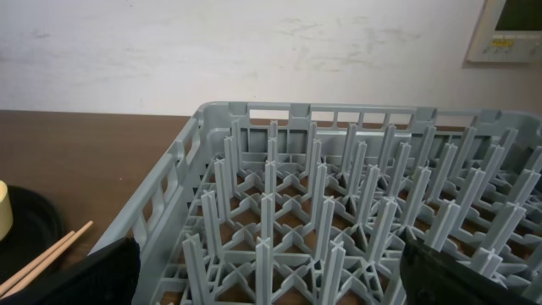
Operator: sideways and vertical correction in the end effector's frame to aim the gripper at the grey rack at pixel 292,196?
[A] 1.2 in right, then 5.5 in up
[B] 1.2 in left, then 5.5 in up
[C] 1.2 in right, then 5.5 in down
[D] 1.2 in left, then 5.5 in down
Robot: [C]
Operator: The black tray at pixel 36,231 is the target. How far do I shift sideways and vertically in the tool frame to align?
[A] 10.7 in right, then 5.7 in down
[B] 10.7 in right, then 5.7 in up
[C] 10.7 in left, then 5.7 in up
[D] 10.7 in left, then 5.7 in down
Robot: [D]
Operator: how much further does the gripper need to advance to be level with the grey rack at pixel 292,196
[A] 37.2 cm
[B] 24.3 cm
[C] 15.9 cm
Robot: [B]
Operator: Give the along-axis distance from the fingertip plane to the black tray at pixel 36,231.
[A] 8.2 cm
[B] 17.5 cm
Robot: [B]
